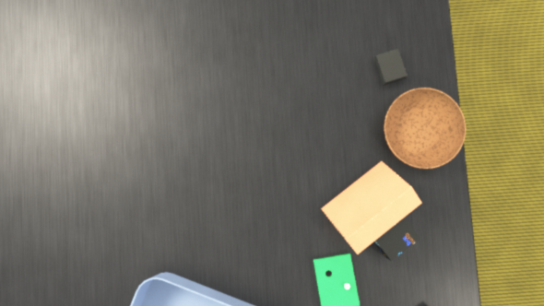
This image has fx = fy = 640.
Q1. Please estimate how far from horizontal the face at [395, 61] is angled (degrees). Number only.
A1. 0

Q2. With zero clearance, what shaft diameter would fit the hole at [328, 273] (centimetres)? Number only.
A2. 1

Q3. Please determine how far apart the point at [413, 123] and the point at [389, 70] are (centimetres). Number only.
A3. 9

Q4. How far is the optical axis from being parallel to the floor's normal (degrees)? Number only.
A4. 5

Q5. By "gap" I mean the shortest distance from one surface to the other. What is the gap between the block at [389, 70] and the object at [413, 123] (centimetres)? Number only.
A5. 3

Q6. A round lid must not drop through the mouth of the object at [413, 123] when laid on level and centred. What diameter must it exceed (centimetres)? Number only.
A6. 12

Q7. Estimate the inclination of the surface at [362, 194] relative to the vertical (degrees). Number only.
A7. 35

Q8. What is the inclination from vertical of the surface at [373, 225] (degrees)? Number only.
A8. 56

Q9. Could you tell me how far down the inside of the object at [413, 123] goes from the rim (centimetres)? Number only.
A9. 4

